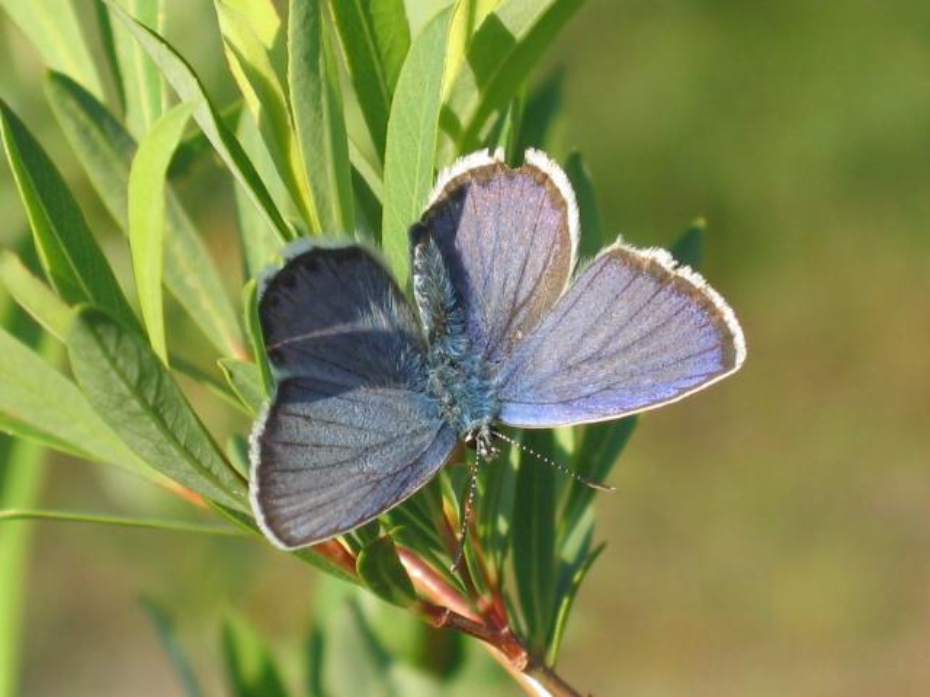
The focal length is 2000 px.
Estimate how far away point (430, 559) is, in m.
0.103
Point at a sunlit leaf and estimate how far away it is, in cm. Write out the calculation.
Location: (180, 233)
Opposite edges: (53, 73), (241, 352)
Apparent size = √((241 − 53)² + (352 − 73)²) = 336 px
True size ≈ 1.8 cm
Depth = focal length × true size / apparent size = 2000 × 1.8 / 336 = 10.7 cm
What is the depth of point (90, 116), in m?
0.105
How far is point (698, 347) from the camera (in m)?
0.109
